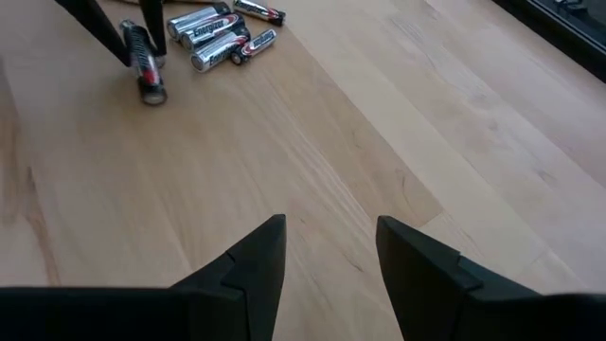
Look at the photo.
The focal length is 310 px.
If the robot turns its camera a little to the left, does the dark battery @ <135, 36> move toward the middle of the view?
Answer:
yes
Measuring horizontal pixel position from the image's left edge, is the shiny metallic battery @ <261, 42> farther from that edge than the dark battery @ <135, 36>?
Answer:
yes
